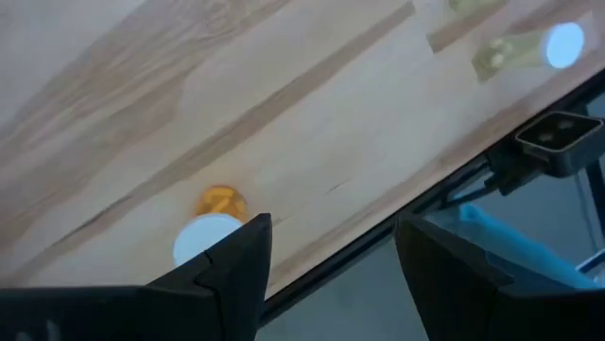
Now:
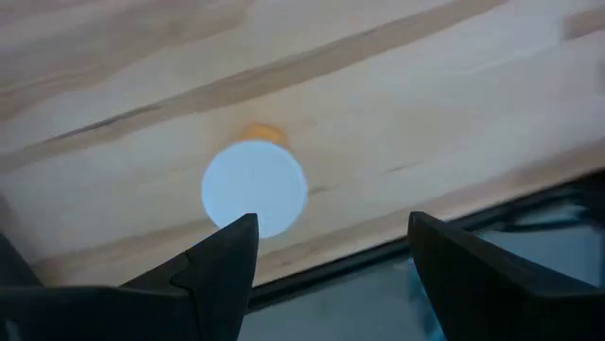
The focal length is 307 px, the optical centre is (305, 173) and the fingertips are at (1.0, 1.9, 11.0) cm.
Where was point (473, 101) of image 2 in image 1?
[381, 117]
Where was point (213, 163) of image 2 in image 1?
[179, 237]
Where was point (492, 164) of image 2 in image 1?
[414, 159]
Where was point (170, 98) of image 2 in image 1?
[139, 186]
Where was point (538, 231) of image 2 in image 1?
[464, 202]
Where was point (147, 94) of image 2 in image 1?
[119, 188]
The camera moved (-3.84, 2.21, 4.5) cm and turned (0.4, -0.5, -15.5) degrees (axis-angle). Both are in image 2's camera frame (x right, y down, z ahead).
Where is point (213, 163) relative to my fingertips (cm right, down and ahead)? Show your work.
Match in image 1: (179, 237)
Lens distortion: small
Without the rotation = (179, 237) rotated by (-0.4, 0.5, 15.5) degrees = (169, 203)
Disparity in x = 169 - 213 = -44 px
Pixels from centre = 169 - 305 = -136 px
Depth = (focal length × move right - pixels from centre × move ahead) / disparity = (307 × (-3.84) - (-136) × 4.5) / (-44) = (-1178.88 - (-612)) / (-44) = -566.88 / (-44) = 12.9 cm
Right of the camera = (x - centre x) × depth / focal length = (213 - 305) × 12.9 / 307 = -3.9 cm
Down from the camera = (y - centre y) × depth / focal length = (163 - 173) × 12.9 / 307 = -0.4 cm
Offset = (right, down, depth) - fingertips = (-3.9, -0.4, 12.9) - (1.0, 1.9, 11.0) = (-4.9, -2.3, 1.9) cm
Between the fingers? no
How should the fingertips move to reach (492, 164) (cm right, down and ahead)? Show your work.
Match in image 1: (414, 159)
Lens distortion: small
Without the rotation = (414, 159) rotated by (-0.4, 0.5, 15.5) degrees = (416, 191)
Disparity in x = 416 - 492 = -76 px
Pixels from centre = 416 - 305 = 111 px
Depth = (focal length × move right - pixels from centre × move ahead) / disparity = (307 × (-3.84) - 111 × 4.5) / (-76) = (-1178.88 - 499.5) / (-76) = -1678.38 / (-76) = 22.1 cm
Right of the camera = (x - centre x) × depth / focal length = (492 - 305) × 22.1 / 307 = 13.5 cm
Down from the camera = (y - centre y) × depth / focal length = (164 - 173) × 22.1 / 307 = -0.6 cm
Offset = (right, down, depth) - fingertips = (13.5, -0.6, 22.1) - (1.0, 1.9, 11.0) = (12.5, -2.5, 11.1) cm
Between the fingers? no
